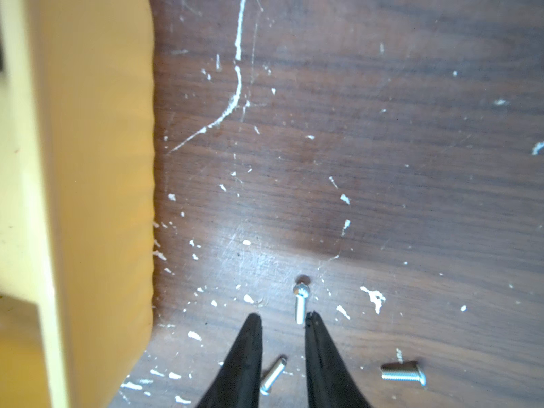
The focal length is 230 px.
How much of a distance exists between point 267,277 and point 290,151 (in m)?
0.07

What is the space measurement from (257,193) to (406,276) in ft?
0.31

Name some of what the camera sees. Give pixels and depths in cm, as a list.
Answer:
- table (447, 106): 10.4 cm

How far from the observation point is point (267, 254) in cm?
13.3

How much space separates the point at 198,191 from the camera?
0.426 ft

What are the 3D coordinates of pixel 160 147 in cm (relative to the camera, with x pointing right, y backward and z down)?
(-6.1, -12.7, -2.9)

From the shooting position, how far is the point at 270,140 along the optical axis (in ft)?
0.39

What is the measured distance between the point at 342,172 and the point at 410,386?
0.438 feet

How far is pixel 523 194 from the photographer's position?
4.27 inches

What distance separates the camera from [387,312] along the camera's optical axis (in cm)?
13.2

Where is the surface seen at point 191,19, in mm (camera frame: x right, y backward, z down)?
(-39, -110, -83)

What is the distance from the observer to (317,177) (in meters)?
0.12

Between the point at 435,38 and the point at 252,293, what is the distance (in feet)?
0.50

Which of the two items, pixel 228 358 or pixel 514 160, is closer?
pixel 228 358

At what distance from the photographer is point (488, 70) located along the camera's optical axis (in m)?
0.10

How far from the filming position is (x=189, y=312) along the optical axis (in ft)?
0.49

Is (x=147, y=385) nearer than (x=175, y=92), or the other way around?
(x=175, y=92)

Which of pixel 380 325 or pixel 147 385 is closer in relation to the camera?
pixel 380 325
